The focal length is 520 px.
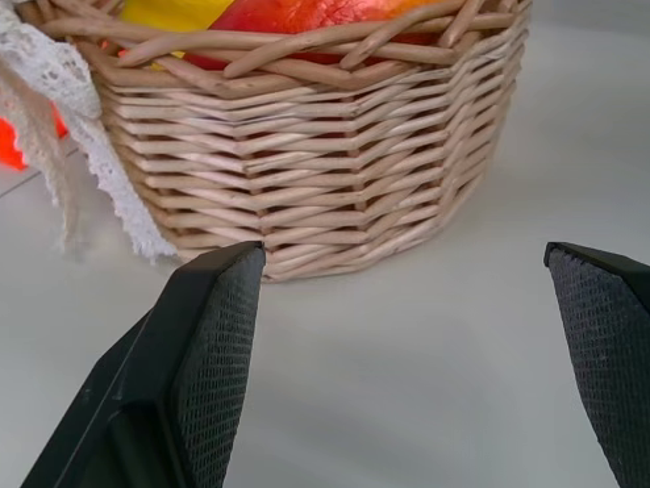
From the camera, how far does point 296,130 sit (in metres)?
0.158

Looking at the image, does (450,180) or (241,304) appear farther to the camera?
(450,180)

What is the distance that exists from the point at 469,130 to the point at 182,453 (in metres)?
0.161

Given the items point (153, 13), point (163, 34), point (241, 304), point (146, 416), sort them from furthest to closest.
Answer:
point (153, 13)
point (163, 34)
point (241, 304)
point (146, 416)

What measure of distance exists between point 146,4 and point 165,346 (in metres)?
0.224

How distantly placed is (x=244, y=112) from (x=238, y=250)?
0.216 feet

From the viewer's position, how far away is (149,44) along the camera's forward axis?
0.470 feet

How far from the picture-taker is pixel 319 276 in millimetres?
210

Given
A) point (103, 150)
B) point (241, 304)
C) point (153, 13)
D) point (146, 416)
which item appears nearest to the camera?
point (146, 416)

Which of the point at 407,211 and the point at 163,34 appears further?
the point at 407,211

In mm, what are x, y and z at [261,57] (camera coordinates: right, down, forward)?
(-17, -51, 140)

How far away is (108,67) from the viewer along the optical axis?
15.0cm

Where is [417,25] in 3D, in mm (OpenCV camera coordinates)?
(27, -64, 148)

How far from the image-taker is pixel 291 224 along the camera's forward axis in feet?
0.612

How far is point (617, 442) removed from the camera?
76 millimetres

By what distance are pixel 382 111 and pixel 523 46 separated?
8.0cm

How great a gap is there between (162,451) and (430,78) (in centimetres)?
13.0

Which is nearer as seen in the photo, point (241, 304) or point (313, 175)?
point (241, 304)

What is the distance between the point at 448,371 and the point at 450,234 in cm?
6.5

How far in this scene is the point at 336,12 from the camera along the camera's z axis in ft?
0.505

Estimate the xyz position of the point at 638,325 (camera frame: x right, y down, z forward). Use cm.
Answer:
(4.4, 1.2, 7.0)

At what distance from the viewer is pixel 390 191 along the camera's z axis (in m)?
0.187

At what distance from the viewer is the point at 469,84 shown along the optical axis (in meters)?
0.173
